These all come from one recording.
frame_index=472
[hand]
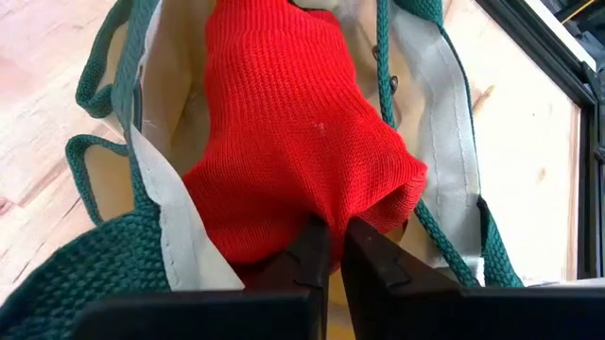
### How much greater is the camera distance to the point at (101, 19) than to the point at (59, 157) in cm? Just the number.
3.5

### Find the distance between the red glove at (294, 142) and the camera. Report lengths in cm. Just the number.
10.7

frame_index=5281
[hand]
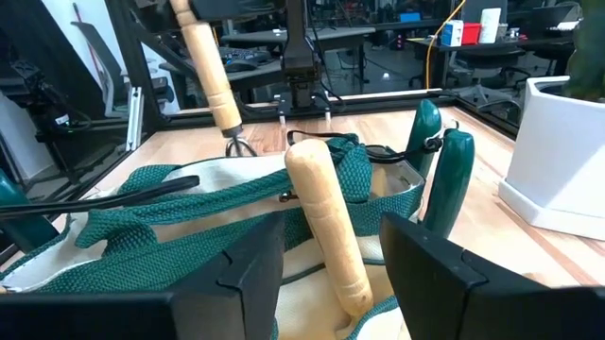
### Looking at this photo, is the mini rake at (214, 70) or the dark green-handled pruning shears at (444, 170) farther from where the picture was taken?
mini rake

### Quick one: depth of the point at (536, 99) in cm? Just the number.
29.6

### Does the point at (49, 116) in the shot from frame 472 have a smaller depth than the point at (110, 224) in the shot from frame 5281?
Nope.

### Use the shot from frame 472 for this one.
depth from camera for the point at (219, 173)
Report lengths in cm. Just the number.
10.5

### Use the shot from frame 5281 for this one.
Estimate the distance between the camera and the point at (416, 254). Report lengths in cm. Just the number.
7.8

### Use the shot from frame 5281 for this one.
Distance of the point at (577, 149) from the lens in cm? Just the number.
27.9

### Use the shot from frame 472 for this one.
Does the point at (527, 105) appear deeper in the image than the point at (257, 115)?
Yep.

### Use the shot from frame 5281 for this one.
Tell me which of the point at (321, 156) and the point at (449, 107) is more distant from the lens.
point at (449, 107)

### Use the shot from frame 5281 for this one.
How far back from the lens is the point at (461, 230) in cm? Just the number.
33.6

